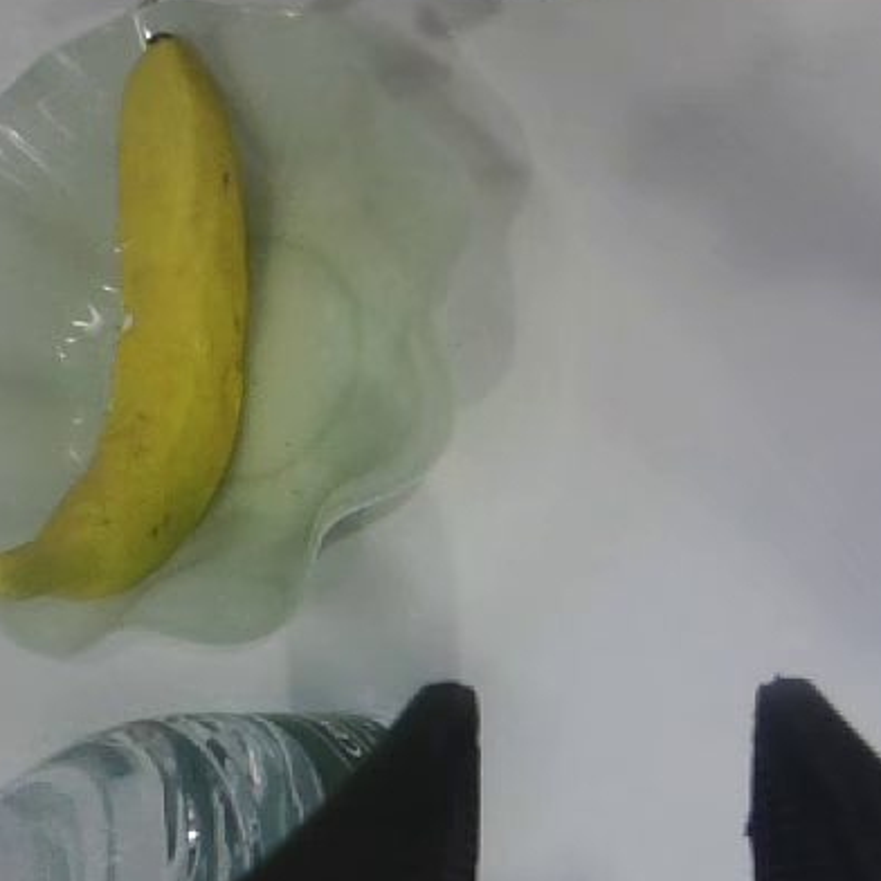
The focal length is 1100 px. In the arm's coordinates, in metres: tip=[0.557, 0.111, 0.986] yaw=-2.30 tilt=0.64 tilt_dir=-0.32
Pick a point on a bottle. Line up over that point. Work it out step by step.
Bottle: at (55, 875)
Where the gripper would land: (809, 729)
Gap right in the picture ≈ -0.123 m
Gap up in the picture ≈ -0.026 m
Picture right, in the arm's axes = (cos(yaw), sin(yaw)) = (cos(-2.30), sin(-2.30)) = (-0.666, -0.746)
Picture up, in the arm's axes = (-sin(yaw), cos(yaw)) = (0.746, -0.666)
Move = gap right × picture right + gap up × picture up = -0.123 × (-0.666, -0.746) + (-0.026) × (0.746, -0.666) = (0.063, 0.109) m
Target = tip + move = (0.557, 0.111) + (0.063, 0.109) = (0.620, 0.220) m
Distance to move = √(0.063² + 0.109²) = 0.126 m
Already lined up (within 0.02 m)? 0.126 ≥ 0.02, so no
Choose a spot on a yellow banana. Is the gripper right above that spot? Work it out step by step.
Yellow banana: at (149, 484)
Where the gripper would land: (809, 729)
Gap right in the picture ≈ -0.198 m
Gap up in the picture ≈ 0.072 m
Picture right, in the arm's axes = (cos(yaw), sin(yaw)) = (cos(-2.30), sin(-2.30)) = (-0.666, -0.746)
Picture up, in the arm's axes = (-sin(yaw), cos(yaw)) = (0.746, -0.666)
Move = gap right × picture right + gap up × picture up = -0.198 × (-0.666, -0.746) + 0.072 × (0.746, -0.666) = (0.186, 0.100) m
Target = tip + move = (0.557, 0.111) + (0.186, 0.100) = (0.743, 0.211) m
Distance to move = √(0.186² + 0.100²) = 0.211 m
Lined up (within 0.02 m)? 0.211 ≥ 0.02, so no
